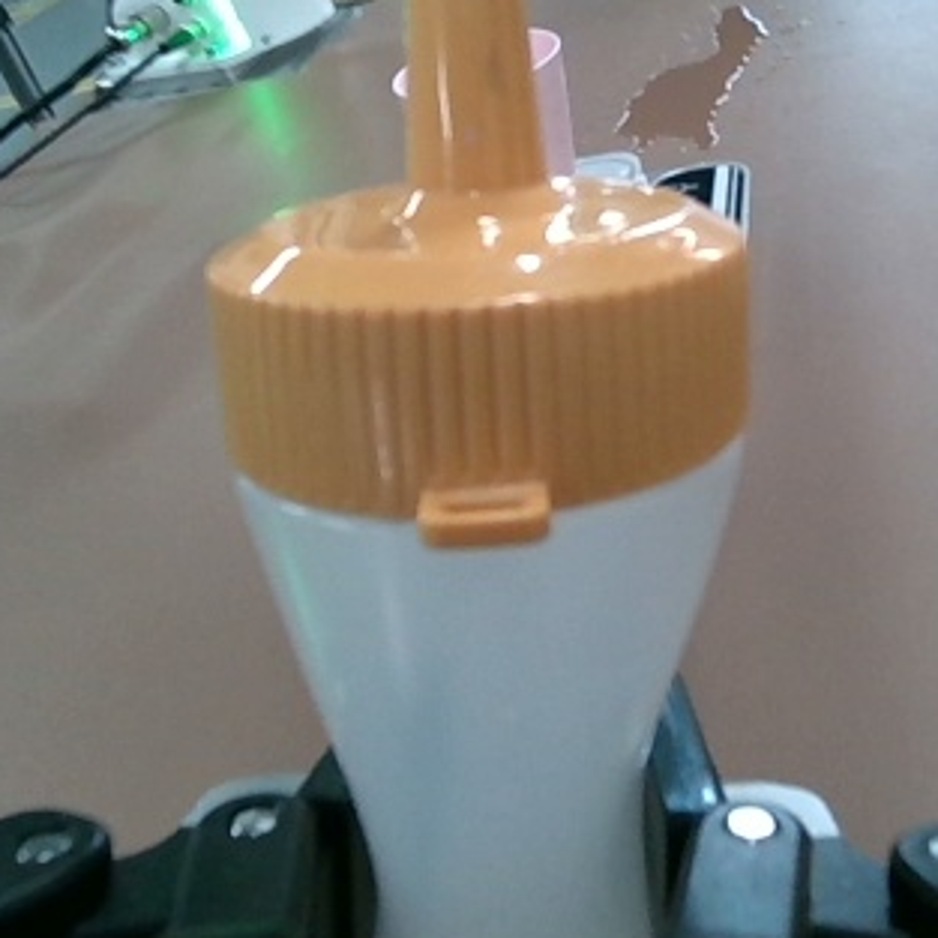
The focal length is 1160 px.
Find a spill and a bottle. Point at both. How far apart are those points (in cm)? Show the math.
Spill: pixel (678, 106), depth ≈ 73.6 cm
Bottle: pixel (483, 355), depth ≈ 9.1 cm
Gap across the image ≈ 14.4 cm
Depth gap = 73.6 − 9.1 = 64.5 cm
Distance = √(gap across the image² + depth gap²) = √(14.4² + 64.5²) = 66.1 cm
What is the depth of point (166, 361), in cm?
60.9
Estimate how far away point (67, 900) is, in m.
0.10
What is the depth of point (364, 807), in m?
0.12
